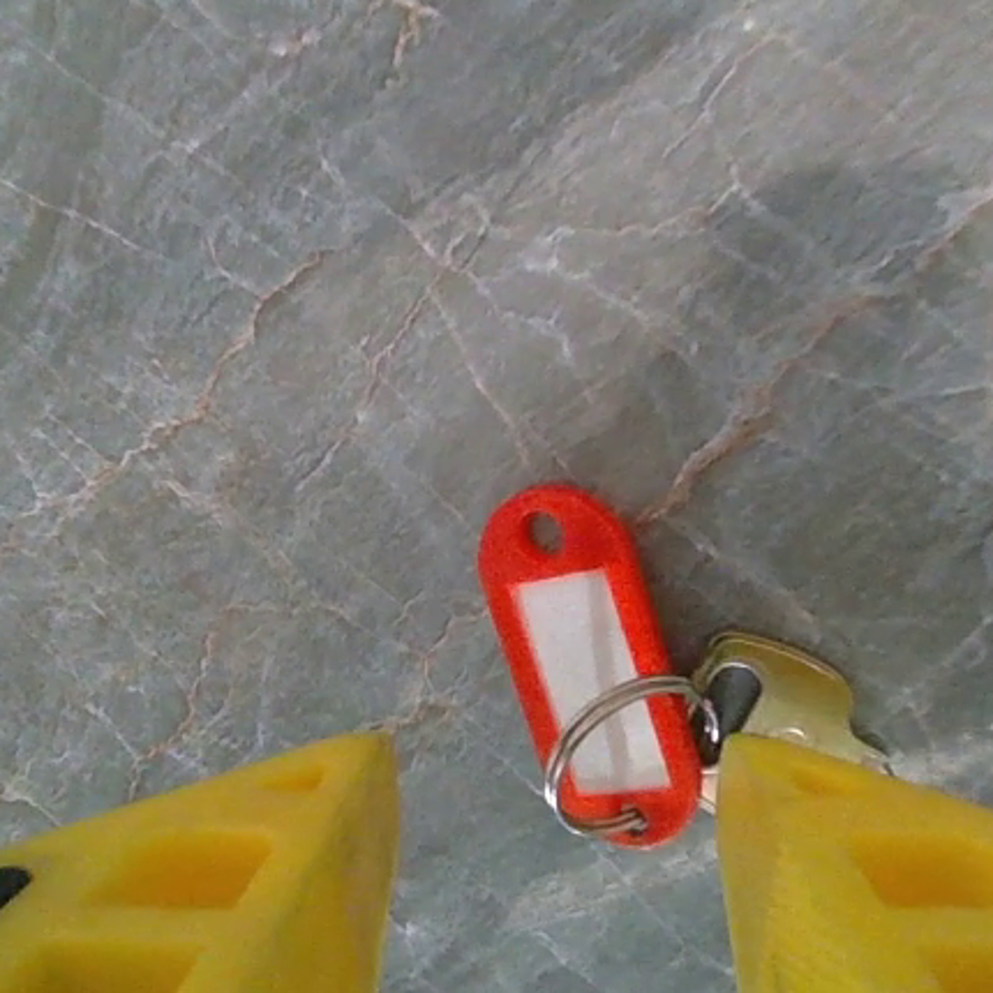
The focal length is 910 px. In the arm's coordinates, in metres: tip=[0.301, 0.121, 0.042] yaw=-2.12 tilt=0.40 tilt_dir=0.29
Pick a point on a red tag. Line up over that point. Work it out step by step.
Red tag: at (564, 592)
Going straight down, the gripper lands at: (609, 688)
Gap right in the image ≈ -0.006 m
Gap up in the image ≈ 0.012 m
Image right, in the arm's axes = (cos(yaw), sin(yaw)) = (cos(-2.12), sin(-2.12)) = (-0.522, -0.853)
Image up, in the arm's axes = (-sin(yaw), cos(yaw)) = (0.853, -0.522)
Move = gap right × image right + gap up × image up = -0.006 × (-0.522, -0.853) + 0.012 × (0.853, -0.522) = (0.013, -0.001) m
New position = tip + move = (0.301, 0.121) + (0.013, -0.001) = (0.314, 0.120) m
Distance to move = √(0.013² + (-0.001)²) = 0.013 m
Already lined up (within 0.02 m)? 0.013 < 0.02, so yes
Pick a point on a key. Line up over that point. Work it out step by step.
Key: at (765, 687)
Going straight down, the gripper lands at: (609, 688)
Gap right in the image ≈ 0.019 m
Gap up in the image ≈ 0.001 m
Image right, in the arm's axes = (cos(yaw), sin(yaw)) = (cos(-2.12), sin(-2.12)) = (-0.522, -0.853)
Image up, in the arm's axes = (-sin(yaw), cos(yaw)) = (0.853, -0.522)
Move = gap right × image right + gap up × image up = 0.019 × (-0.522, -0.853) + 0.001 × (0.853, -0.522) = (-0.009, -0.017) m
New position = tip + move = (0.301, 0.121) + (-0.009, -0.017) = (0.292, 0.104) m
Distance to move = √((-0.009)² + (-0.017)²) = 0.019 m
Already lined up (within 0.02 m)? 0.019 < 0.02, so yes
